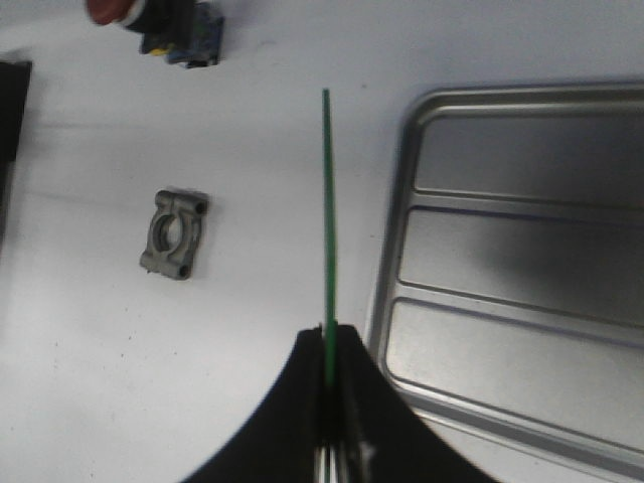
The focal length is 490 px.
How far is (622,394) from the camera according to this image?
0.184 m

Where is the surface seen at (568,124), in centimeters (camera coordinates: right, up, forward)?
(10.2, 4.3, 20.4)

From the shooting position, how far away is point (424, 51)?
0.802ft

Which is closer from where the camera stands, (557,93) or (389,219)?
(557,93)

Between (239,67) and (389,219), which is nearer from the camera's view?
(389,219)

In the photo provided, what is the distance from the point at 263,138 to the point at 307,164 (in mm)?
38

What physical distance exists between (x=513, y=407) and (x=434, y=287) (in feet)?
0.190

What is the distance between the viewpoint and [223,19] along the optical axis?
32.5cm

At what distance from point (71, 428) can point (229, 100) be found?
270mm

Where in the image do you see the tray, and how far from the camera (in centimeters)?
[386, 292], 23.8 centimeters

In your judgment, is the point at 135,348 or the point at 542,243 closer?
the point at 542,243

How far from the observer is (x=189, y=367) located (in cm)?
31.1

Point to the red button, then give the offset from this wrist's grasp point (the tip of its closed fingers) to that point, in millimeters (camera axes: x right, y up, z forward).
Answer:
[166, 29], offset (-93, 151, 179)

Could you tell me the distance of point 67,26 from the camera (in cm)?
43.2

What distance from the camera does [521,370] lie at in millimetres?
204

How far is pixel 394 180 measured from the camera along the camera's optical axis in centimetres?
23.6

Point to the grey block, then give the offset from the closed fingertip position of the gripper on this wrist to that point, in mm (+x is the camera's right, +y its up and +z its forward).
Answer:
[176,233], offset (-97, 29, 210)

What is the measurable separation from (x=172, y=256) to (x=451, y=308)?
17.9 cm

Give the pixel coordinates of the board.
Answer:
(327, 221)

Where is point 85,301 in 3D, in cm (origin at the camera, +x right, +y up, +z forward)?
(-17.8, -5.4, 37.9)

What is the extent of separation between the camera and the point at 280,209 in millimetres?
284
